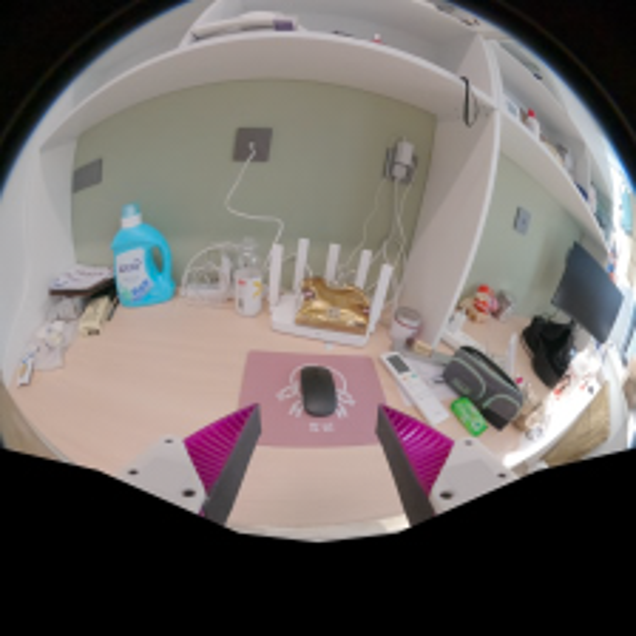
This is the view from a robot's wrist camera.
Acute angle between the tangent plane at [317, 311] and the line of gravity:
44 degrees
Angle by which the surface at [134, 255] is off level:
85 degrees
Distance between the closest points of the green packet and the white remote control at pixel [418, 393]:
17 mm
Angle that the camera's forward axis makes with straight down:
56 degrees
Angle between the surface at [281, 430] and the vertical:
90 degrees
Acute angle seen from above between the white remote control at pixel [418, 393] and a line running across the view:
63 degrees
